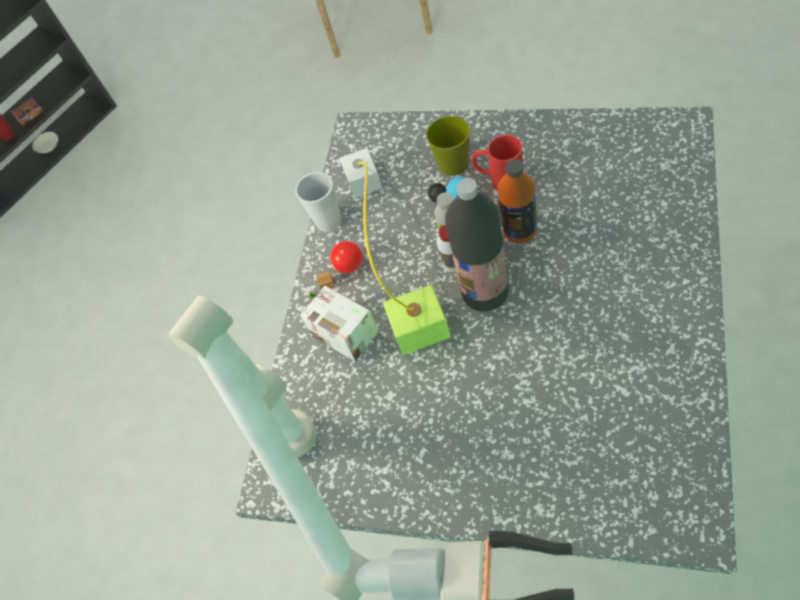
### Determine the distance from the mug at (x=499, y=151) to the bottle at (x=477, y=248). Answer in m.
approximately 0.36 metres

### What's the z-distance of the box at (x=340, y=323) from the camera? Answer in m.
approximately 1.38 metres

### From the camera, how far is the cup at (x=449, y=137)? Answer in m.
approximately 1.61 metres

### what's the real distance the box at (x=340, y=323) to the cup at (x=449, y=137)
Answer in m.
approximately 0.48 metres

